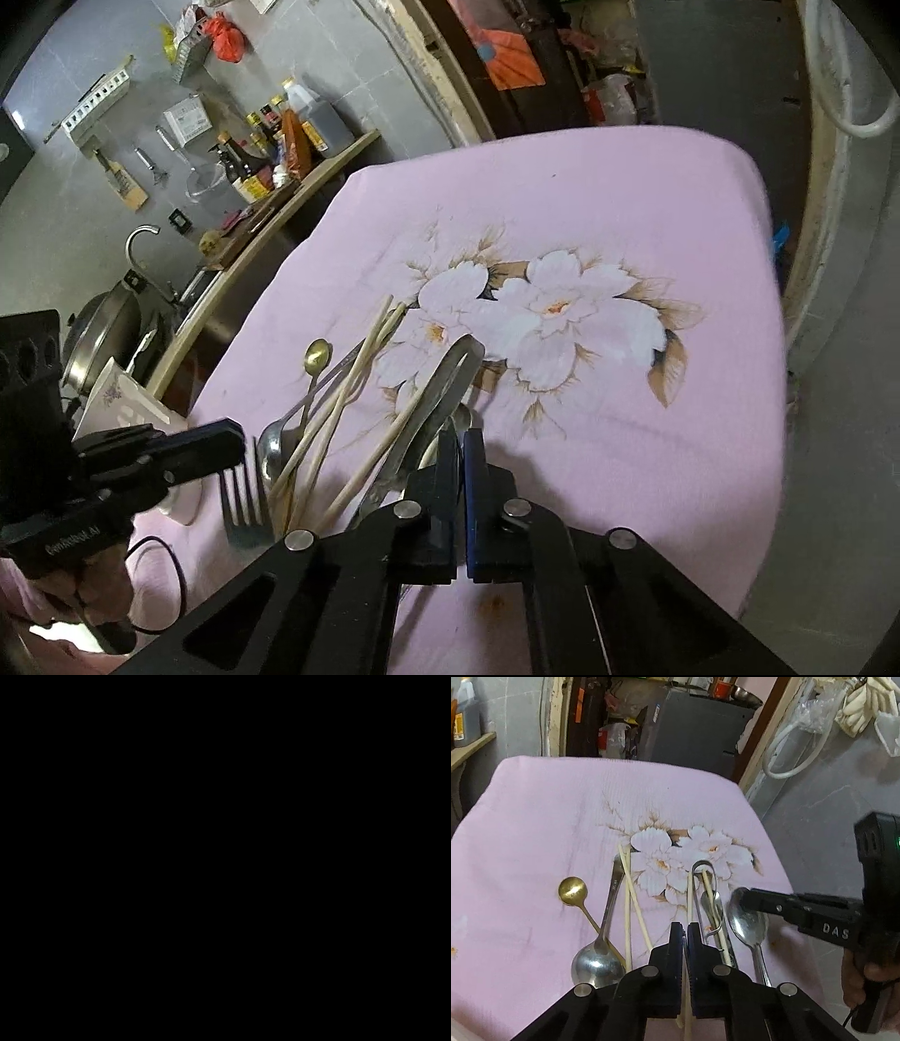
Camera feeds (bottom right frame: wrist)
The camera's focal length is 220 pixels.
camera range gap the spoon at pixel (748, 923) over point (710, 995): 13.9 cm
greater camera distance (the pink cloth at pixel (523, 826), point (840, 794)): point (840, 794)
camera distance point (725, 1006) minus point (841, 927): -4.5 cm
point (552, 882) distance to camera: 18.9 cm
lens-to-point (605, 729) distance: 126.9 cm
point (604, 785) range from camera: 31.1 cm
